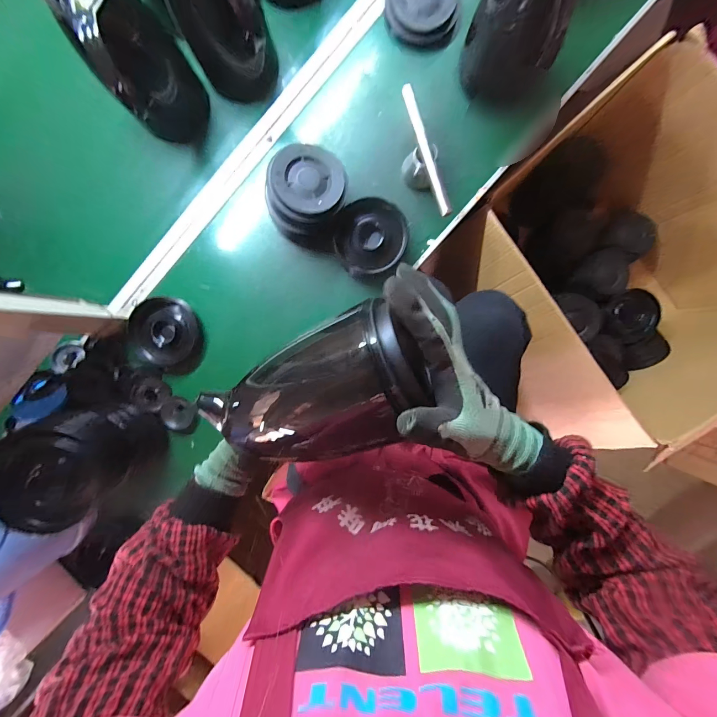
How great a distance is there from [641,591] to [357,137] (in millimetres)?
691

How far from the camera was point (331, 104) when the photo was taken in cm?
55.4

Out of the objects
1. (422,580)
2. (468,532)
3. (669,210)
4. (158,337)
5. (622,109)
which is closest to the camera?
(422,580)

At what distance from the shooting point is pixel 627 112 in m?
0.70

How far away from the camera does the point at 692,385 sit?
694 mm

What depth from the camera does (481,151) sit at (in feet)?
1.88

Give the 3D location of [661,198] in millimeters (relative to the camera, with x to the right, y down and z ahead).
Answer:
(775, -409, 820)

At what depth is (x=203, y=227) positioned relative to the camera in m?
0.57

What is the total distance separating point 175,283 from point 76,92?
36.2cm

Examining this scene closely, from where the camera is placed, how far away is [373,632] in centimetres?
20.4

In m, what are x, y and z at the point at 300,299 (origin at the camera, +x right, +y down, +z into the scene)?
(-0.107, -0.109, 0.590)

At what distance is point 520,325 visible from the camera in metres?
0.49

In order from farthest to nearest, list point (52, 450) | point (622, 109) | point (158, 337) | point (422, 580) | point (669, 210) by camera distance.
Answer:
point (669, 210)
point (622, 109)
point (158, 337)
point (52, 450)
point (422, 580)

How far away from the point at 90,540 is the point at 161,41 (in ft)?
2.82

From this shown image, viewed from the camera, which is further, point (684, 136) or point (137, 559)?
point (684, 136)

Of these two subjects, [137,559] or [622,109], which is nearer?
[137,559]

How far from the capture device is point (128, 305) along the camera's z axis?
0.57 m

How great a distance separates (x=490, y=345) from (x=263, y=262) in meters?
0.42

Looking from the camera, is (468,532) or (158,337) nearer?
(468,532)

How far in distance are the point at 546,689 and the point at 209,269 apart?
656mm

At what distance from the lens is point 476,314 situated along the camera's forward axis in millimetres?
512

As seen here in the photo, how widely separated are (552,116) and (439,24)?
0.25 m

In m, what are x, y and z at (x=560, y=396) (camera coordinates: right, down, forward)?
(0.450, 0.084, 0.715)
